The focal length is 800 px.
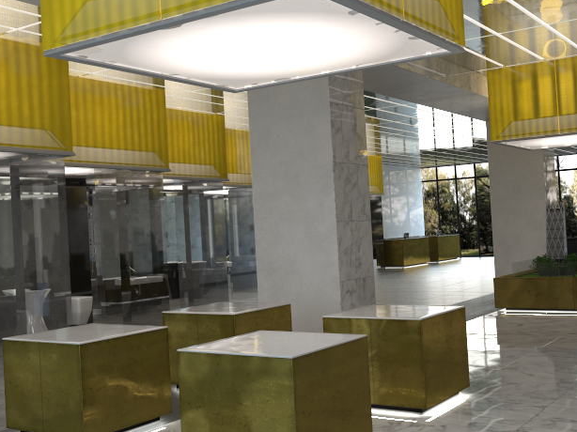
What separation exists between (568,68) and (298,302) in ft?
31.4

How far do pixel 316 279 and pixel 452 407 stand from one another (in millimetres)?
4135

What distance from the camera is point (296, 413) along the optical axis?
7.08 m

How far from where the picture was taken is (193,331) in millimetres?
11337

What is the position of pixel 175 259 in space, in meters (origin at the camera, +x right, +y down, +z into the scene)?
(-4.06, 1.56, 28.36)

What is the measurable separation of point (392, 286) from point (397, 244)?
13582 mm

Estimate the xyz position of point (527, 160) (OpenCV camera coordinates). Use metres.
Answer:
(7.17, -1.70, 25.83)

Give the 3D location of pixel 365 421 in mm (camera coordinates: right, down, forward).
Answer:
(737, 2061, 8237)

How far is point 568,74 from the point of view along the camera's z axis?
64.0ft

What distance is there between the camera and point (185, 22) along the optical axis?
22.9ft

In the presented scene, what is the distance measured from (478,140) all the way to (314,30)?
103 ft

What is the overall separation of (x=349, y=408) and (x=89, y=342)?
2831 millimetres

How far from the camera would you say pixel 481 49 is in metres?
17.8

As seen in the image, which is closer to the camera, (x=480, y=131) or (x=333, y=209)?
(x=333, y=209)

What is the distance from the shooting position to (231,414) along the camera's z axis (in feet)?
24.3

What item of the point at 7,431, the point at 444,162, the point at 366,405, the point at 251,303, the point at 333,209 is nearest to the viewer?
the point at 366,405

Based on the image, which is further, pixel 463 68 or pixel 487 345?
pixel 463 68

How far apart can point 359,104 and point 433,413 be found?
6493 mm

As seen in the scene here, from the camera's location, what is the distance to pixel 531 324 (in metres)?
18.0

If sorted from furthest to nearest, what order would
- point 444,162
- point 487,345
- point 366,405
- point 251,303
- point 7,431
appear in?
point 444,162 > point 487,345 > point 251,303 > point 7,431 > point 366,405

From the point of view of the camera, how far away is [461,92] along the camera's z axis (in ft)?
66.0

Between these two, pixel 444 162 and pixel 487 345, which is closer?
pixel 487 345

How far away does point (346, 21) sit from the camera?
24.7 feet
